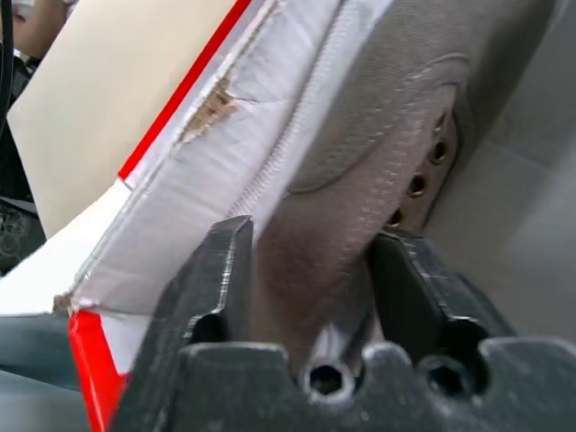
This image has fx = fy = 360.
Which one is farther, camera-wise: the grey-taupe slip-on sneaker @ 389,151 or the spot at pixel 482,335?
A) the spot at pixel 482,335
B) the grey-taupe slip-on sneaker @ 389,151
B

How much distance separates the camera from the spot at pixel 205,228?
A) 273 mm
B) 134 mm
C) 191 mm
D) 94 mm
D

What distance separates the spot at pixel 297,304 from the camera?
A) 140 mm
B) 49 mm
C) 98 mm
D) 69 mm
C

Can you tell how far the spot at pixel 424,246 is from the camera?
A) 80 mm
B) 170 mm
A

